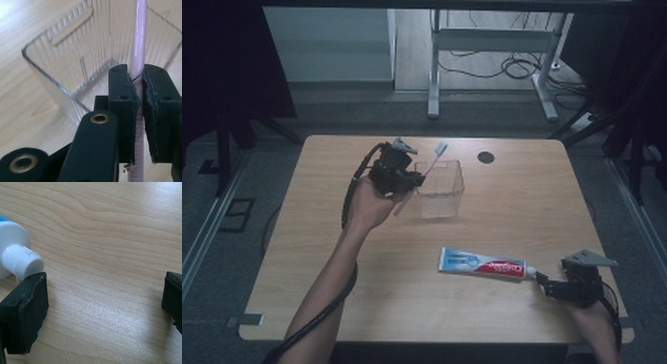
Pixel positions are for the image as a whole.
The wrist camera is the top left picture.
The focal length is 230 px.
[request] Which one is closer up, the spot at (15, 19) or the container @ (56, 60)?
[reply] The container @ (56, 60), by the look of it.
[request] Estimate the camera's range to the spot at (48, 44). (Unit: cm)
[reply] The spot at (48, 44) sits about 19.9 cm away.
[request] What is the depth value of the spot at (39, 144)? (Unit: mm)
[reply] About 265 mm.
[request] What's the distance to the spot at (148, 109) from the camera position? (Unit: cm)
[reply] Approximately 9.1 cm.
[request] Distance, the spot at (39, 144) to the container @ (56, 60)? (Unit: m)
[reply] Best guess: 0.102 m.
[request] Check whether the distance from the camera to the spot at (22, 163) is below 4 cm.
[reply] No
